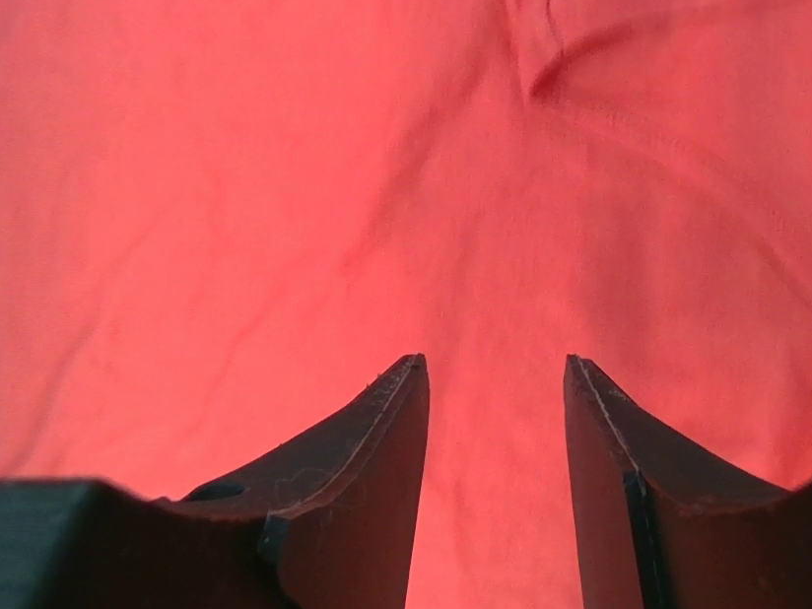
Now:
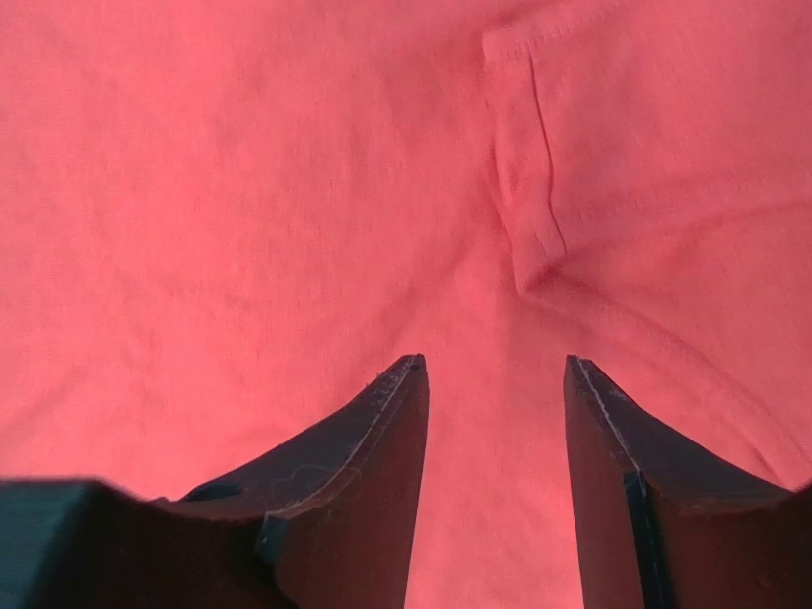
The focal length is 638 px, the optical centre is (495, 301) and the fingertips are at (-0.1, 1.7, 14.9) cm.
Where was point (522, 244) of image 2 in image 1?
[525, 49]
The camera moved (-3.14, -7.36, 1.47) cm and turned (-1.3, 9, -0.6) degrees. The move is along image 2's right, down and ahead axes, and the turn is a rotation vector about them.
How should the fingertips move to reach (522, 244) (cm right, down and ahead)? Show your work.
Match in image 1: (525, 49)
Lens distortion: small
Without the rotation = (525, 49) rotated by (1.3, -9, 0.6) degrees = (427, 31)
Shift in y = 31 - 244 = -213 px
Pixels from centre = 31 - 301 = -270 px
Depth = (focal length * move down - pixels from centre * move ahead) / shift = (638 * (-7.36) - (-270) * 1.47) / (-213) = (-4695.68 - (-396.9)) / (-213) = -4298.78 / (-213) = 20.2 cm
Right of the camera = (x - centre x) * depth / focal length = (522 - 495) * 20.2 / 638 = 0.9 cm
Down from the camera = (y - centre y) * depth / focal length = (244 - 301) * 20.2 / 638 = -1.8 cm
From the fingertips = (right, down, depth) - fingertips = (0.9, -1.8, 20.2) - (-0.1, 1.7, 14.9) = (1.0, -3.5, 5.3) cm
Is that point where the fingertips would close? no
